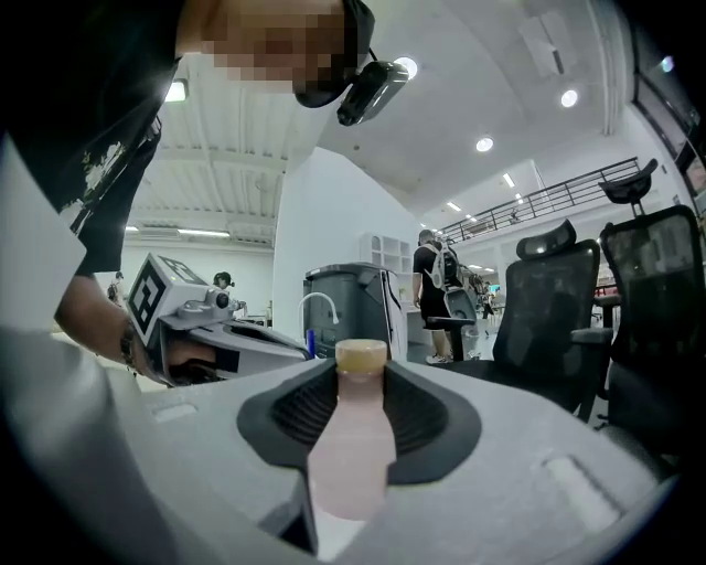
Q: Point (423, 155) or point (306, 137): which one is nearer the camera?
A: Point (306, 137).
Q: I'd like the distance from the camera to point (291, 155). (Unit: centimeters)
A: Around 145 centimetres.
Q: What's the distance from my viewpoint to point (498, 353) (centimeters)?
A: Around 65 centimetres.
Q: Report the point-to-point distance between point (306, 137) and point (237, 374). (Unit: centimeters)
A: Around 193 centimetres.
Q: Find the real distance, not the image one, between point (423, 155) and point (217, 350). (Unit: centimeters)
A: Around 640 centimetres.
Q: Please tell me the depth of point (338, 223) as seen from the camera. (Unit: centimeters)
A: Around 251 centimetres.
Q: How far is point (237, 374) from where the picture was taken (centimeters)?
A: Around 10 centimetres.
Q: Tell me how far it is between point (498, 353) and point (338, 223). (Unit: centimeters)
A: Around 245 centimetres.
